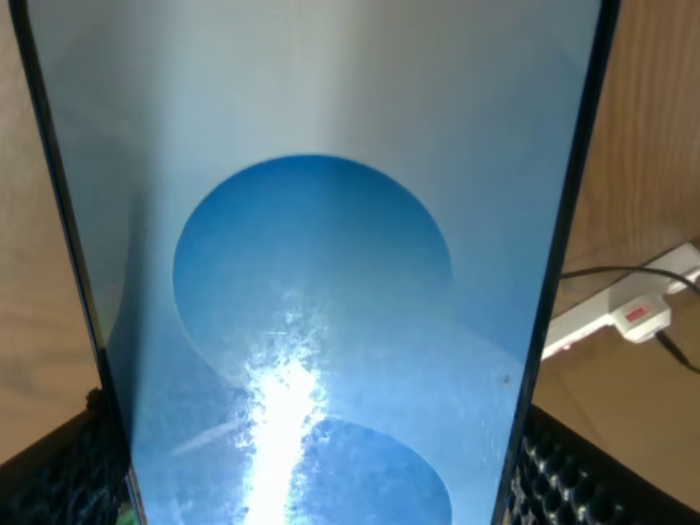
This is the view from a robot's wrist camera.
**Along the viewing direction, how far away is the surface at [285, 398]? (in cm) Reply in plain English.**
Relative to the camera, the surface at [285, 398] sits at a depth of 8.2 cm.

**Who's closer to the camera, the surface at [12, 336] or the surface at [473, 340]? Reply in plain English.**
The surface at [12, 336] and the surface at [473, 340] differ in depth, and the closer of them is the surface at [473, 340].

**Please report how much more distance separates the camera from the surface at [605, 398] than from the socket at pixel [620, 298]. (in cm) Reply in plain English.**
Taking the socket at pixel [620, 298] as the reference, the surface at [605, 398] is farther away by 35.5 cm.

**Tell me how far into the scene the phone at pixel [315, 219] sits, measured from the camera. (in cm) Reply in plain English.**
Measured from the camera, the phone at pixel [315, 219] is 7.2 cm away.

**what depth is the surface at [209, 282] at
(in cm) Reply in plain English.**
The camera is separated from the surface at [209, 282] by 7.4 cm.

**Give the depth of the surface at [48, 500] relative to the camera. (in cm) Reply in plain English.**
The depth of the surface at [48, 500] is 6.8 cm.

**If I'm looking through this camera, how far away is the surface at [289, 213]? (in cm) Reply in plain English.**
From the lens, the surface at [289, 213] is about 7.1 cm away.

